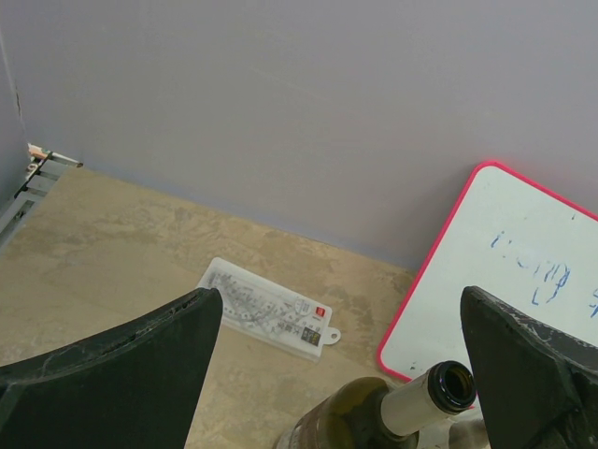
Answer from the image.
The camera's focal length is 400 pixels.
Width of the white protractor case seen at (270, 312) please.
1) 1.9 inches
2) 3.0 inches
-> 2)
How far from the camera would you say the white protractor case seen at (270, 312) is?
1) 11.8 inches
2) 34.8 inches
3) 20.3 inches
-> 3)
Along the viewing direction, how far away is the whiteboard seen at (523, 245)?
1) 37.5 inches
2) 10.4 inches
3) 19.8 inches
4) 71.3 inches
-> 3)
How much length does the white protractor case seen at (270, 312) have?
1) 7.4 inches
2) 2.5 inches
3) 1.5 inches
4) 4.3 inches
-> 1)
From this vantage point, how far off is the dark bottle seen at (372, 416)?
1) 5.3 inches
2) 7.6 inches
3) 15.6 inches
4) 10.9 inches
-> 4)
